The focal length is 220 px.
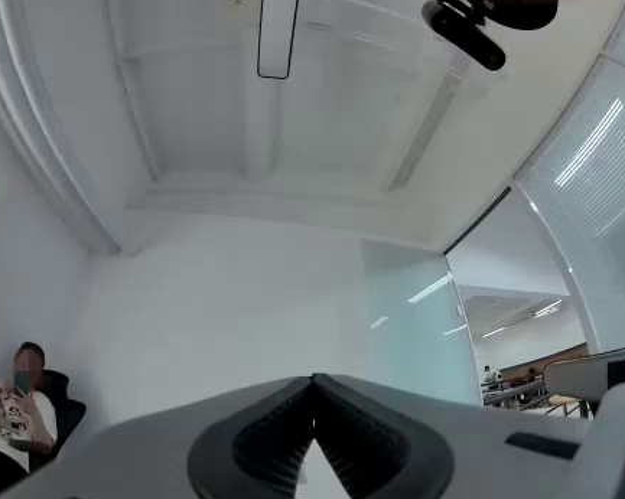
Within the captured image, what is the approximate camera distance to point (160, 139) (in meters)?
1.93

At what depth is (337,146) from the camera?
2308mm

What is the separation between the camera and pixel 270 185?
91.68 inches

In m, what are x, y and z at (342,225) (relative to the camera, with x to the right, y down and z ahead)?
(0.315, -0.250, 2.260)

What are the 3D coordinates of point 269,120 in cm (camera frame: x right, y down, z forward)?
(-39.4, -120.7, 187.5)

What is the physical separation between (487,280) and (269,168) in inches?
112.12

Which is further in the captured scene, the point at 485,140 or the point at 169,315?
the point at 485,140

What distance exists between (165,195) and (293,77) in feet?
5.64

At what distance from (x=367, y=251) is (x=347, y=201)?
92.3 cm

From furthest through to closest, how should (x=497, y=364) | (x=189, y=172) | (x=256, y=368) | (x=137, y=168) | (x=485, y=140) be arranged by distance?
1. (x=497, y=364)
2. (x=189, y=172)
3. (x=137, y=168)
4. (x=485, y=140)
5. (x=256, y=368)

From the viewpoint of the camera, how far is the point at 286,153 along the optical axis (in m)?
2.35

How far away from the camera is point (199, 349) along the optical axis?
1188 mm

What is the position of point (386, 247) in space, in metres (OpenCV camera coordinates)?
(0.629, -0.024, 1.818)

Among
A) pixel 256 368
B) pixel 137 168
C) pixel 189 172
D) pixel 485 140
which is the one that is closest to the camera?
pixel 256 368

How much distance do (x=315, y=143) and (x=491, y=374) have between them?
320.51 inches

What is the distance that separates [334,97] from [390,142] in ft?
2.53

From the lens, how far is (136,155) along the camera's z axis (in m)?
1.76

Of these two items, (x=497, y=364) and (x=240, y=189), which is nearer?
(x=240, y=189)

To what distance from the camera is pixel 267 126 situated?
1917mm

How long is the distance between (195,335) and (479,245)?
3.27m

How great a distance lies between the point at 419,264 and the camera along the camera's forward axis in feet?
5.90

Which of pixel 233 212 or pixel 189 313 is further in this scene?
pixel 233 212

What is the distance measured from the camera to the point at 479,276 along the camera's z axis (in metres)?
2.19
